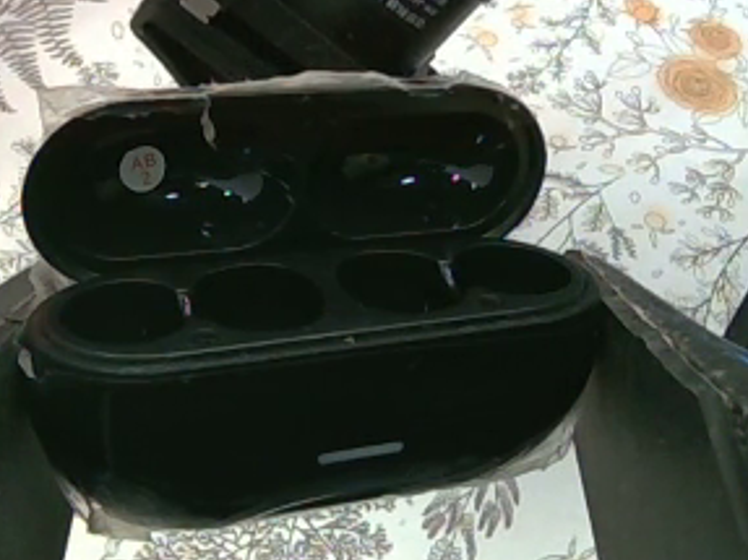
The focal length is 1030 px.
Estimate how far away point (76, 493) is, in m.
0.109
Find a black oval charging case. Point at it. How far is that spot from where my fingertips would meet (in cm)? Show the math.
Where the fingertips would meet: at (332, 276), depth ~ 14.9 cm
Black oval charging case: at (301, 324), depth ~ 11.3 cm
Ahead = object depth - fingertip depth = 11.3 - 14.9 = -3.6 cm
Right of the fingertips ~ -0.3 cm
Down from the fingertips ~ 0.1 cm
Straight-line distance = sqrt(ahead**2 + right**2 + down**2) = sqrt((-3.6)**2 + (-0.3)**2 + 0.1**2) = 3.6 cm
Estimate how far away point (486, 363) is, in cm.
11.1
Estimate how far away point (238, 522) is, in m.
0.110
